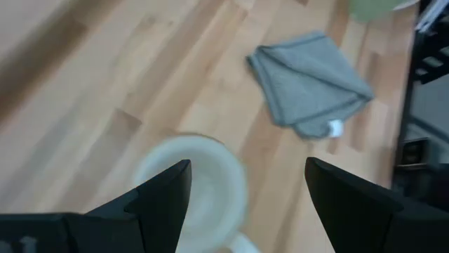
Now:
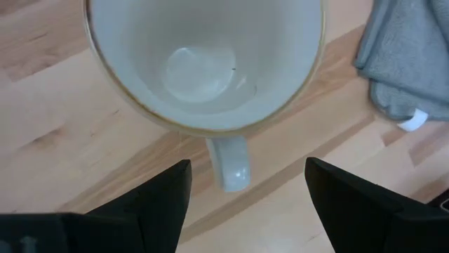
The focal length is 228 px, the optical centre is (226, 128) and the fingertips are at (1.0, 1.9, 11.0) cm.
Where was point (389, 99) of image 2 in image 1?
[311, 127]
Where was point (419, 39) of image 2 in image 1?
[298, 88]
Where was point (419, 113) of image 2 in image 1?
[333, 122]
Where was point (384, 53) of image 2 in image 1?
[286, 107]
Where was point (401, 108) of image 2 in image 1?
[322, 127]
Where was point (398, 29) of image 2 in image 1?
[283, 91]
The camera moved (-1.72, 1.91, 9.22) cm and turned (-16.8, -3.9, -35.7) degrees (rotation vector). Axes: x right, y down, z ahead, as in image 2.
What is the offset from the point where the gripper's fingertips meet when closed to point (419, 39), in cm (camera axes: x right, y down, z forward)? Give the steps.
In image 1: (298, 88)
Lens distortion: small
Without the rotation = (298, 88) rotated by (16.8, 3.9, 35.7) degrees = (352, 78)
Parallax in x = 352 - 419 = -67 px
Pixels from centre = 352 - 226 = 126 px
Depth = (focal length * move right - pixels from centre * move ahead) / parallax = (228 * (-1.72) - 126 * 9.22) / (-67) = (-392.16 - 1161.72) / (-67) = -1553.88 / (-67) = 23.2 cm
Right of the camera ~ 19.9 cm
Down from the camera ~ -9.1 cm
Offset = (right, down, depth) - fingertips = (19.9, -9.1, 23.2) - (1.0, 1.9, 11.0) = (18.9, -11.0, 12.2) cm
If I closed now, would that point be between the fingertips? no
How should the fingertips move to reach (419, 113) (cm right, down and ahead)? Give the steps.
In image 1: (333, 122)
Lens distortion: small
Without the rotation = (333, 122) rotated by (16.8, 3.9, 35.7) degrees = (356, 129)
Parallax in x = 356 - 419 = -63 px
Pixels from centre = 356 - 226 = 130 px
Depth = (focal length * move right - pixels from centre * move ahead) / parallax = (228 * (-1.72) - 130 * 9.22) / (-63) = (-392.16 - 1198.6) / (-63) = -1590.76 / (-63) = 25.3 cm
Right of the camera ~ 21.8 cm
Down from the camera ~ -1.7 cm
Offset = (right, down, depth) - fingertips = (21.8, -1.7, 25.3) - (1.0, 1.9, 11.0) = (20.8, -3.6, 14.3) cm
If I closed now, would that point be between the fingertips? no
